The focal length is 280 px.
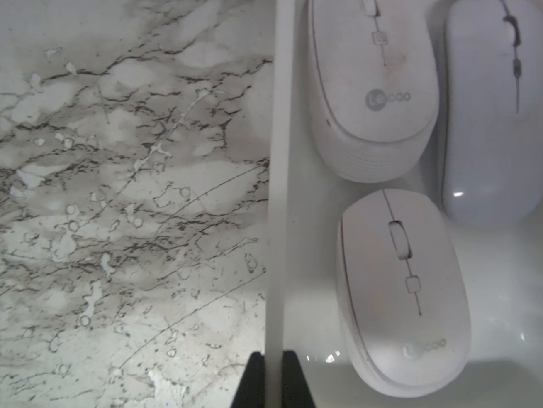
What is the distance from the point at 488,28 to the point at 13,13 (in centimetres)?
23.4

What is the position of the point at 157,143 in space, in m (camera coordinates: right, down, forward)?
(-0.061, -0.030, 0.152)

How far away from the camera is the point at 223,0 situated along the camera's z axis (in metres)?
0.15

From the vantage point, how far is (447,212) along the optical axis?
0.462 ft

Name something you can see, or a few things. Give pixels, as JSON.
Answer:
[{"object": "white box", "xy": [280, 186]}]

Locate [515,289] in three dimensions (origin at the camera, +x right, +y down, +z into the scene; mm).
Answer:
(140, 46, 155)

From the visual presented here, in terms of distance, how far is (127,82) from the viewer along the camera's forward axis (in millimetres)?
152

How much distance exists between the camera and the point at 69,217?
14.9 cm

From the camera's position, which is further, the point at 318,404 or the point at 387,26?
the point at 318,404

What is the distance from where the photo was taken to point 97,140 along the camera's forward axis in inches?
5.93

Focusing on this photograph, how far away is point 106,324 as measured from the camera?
149 millimetres

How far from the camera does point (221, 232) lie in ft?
0.50

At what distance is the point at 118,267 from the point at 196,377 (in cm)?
7.0

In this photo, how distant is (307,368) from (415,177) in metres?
0.12

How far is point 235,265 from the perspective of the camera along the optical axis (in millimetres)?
153

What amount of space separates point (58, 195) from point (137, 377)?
0.327ft

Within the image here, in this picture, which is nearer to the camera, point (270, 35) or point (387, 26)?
point (387, 26)
